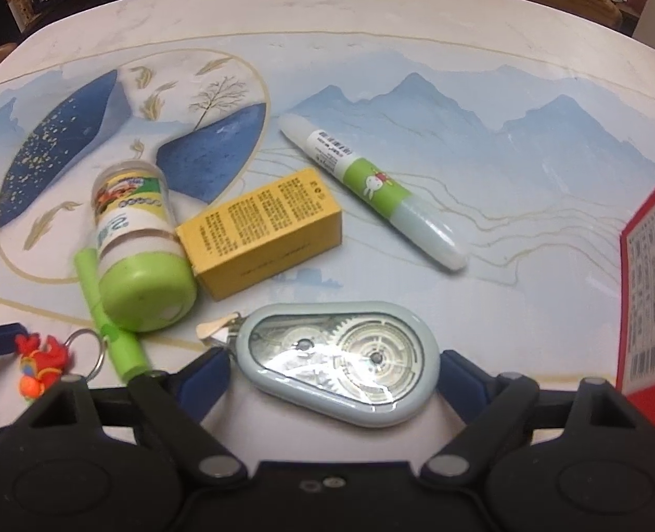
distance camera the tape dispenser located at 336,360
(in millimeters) Roughly 133 mm
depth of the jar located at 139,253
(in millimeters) Roughly 150 mm
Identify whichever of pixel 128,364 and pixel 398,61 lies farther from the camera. Pixel 398,61
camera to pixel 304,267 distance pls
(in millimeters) Roughly 194 mm
